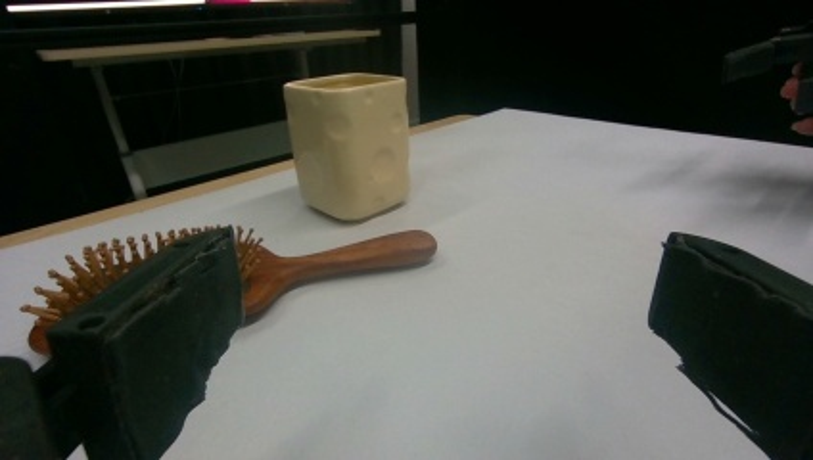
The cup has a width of 10 cm.
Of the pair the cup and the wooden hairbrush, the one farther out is the cup.
